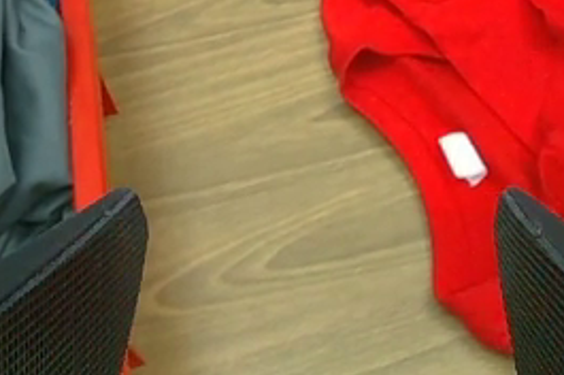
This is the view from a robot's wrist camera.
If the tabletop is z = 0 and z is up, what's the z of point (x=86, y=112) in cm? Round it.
8cm

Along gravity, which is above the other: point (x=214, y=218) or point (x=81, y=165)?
point (x=81, y=165)

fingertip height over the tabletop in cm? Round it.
26cm

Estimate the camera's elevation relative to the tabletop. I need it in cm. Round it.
39cm

